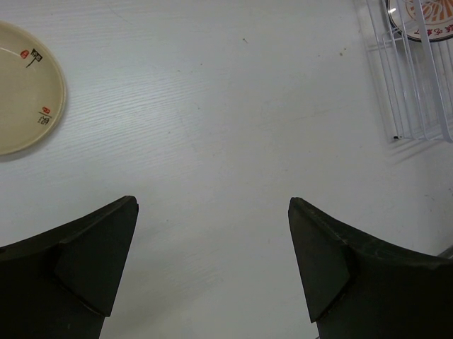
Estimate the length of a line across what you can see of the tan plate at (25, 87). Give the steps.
Physical span: about 12.7 cm
Opposite edges: (33, 37), (33, 144)
Apparent span = 144 - 37 = 107 px
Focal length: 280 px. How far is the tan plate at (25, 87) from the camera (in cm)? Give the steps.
Distance from the camera = focal length * physical span / apparent span = 280 * 12.7 / 107 = 33.2 cm
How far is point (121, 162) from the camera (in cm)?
37.0
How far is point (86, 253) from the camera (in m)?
0.10
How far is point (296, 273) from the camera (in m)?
0.47
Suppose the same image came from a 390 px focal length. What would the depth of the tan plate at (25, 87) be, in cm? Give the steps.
Distance from the camera = focal length * physical span / apparent span = 390 * 12.7 / 107 = 46.3 cm
